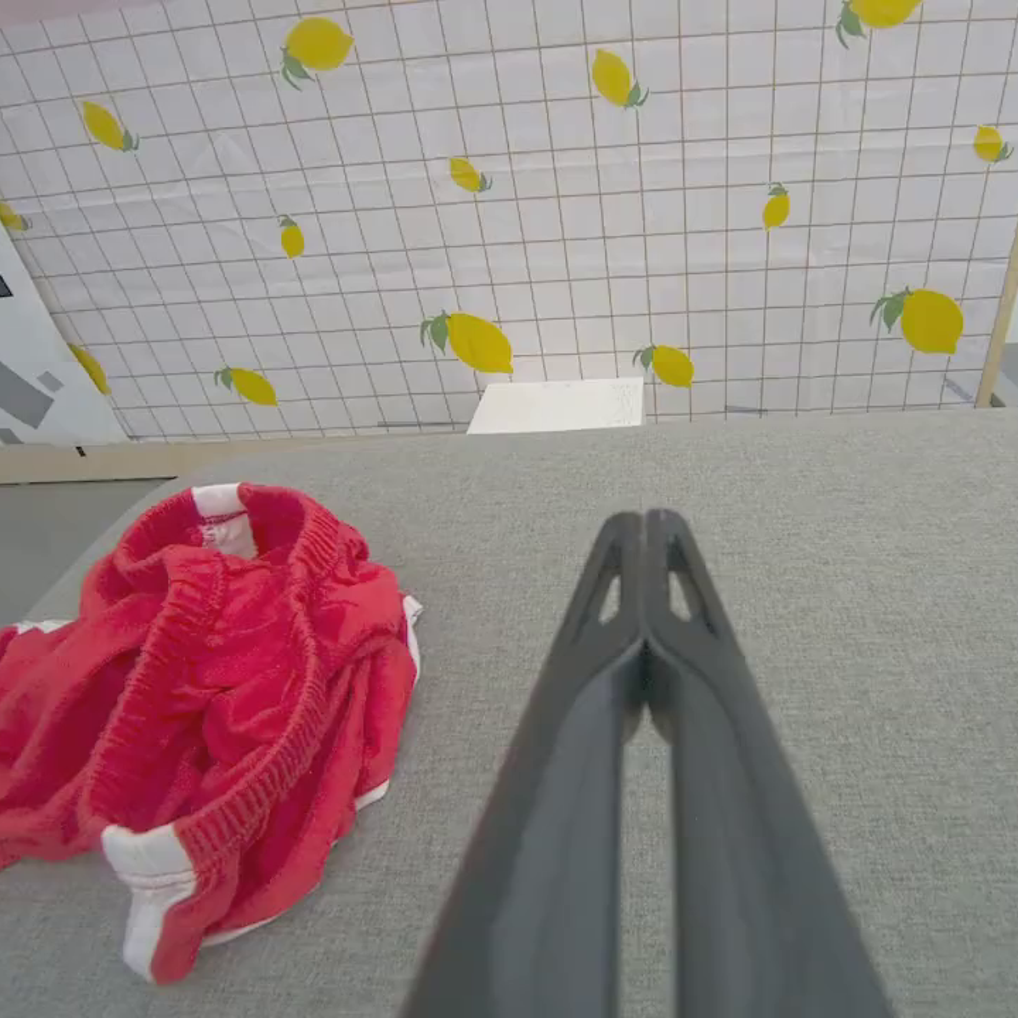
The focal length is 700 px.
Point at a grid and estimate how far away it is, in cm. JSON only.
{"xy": [611, 256], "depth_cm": 86.0}
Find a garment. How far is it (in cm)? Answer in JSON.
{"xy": [164, 730], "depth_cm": 22.0}
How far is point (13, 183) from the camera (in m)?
0.830
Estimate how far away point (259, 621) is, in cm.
23.9
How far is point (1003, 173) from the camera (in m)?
0.776
